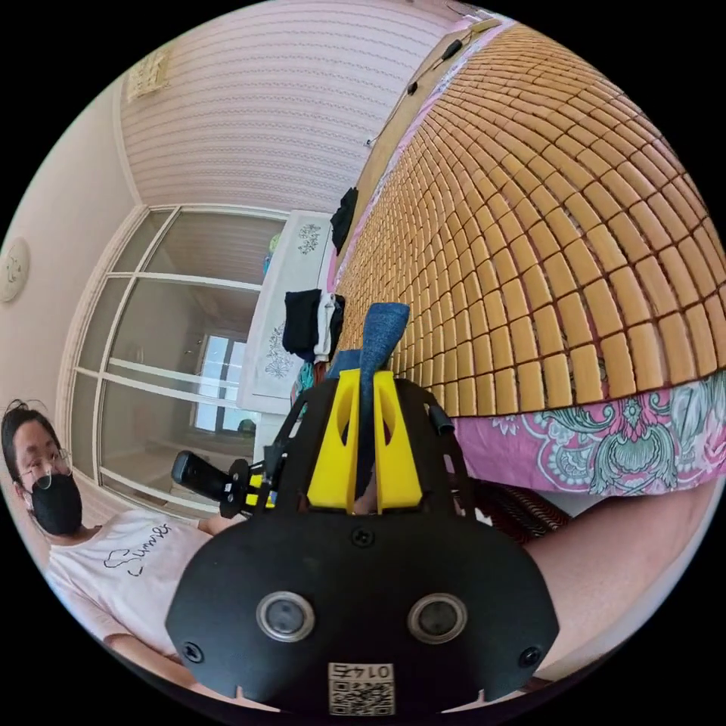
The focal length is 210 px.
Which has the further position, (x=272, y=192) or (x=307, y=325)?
(x=272, y=192)

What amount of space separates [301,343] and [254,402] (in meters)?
0.695

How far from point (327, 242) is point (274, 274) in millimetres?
575

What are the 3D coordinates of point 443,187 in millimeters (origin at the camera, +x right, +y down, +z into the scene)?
(145, -329, 286)

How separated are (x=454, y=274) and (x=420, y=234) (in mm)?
179

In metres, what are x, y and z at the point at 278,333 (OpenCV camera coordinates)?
(-0.611, -0.250, 1.426)

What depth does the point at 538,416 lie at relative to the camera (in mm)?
133

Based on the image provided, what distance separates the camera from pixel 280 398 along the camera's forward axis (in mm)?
1360

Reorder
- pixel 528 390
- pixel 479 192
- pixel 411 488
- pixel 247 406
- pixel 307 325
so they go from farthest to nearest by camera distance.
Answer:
pixel 247 406
pixel 307 325
pixel 479 192
pixel 528 390
pixel 411 488

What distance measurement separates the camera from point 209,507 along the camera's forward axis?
1227 millimetres

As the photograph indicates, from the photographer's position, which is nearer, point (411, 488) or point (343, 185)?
point (411, 488)

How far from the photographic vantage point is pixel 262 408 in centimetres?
131.6

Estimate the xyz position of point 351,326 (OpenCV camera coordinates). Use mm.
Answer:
(-47, -153, 759)

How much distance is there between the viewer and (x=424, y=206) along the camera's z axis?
1.162ft

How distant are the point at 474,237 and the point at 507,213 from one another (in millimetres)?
56

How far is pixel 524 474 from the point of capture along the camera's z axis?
0.142 metres

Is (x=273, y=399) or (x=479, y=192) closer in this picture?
(x=479, y=192)

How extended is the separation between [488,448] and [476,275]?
19.0 centimetres

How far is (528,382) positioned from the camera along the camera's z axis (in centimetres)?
14.3

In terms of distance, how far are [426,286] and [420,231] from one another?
14.9 centimetres

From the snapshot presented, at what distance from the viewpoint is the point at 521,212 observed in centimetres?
14.4

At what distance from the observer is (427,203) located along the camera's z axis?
34.5 cm

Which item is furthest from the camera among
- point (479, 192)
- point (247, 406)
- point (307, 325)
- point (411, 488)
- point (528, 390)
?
point (247, 406)
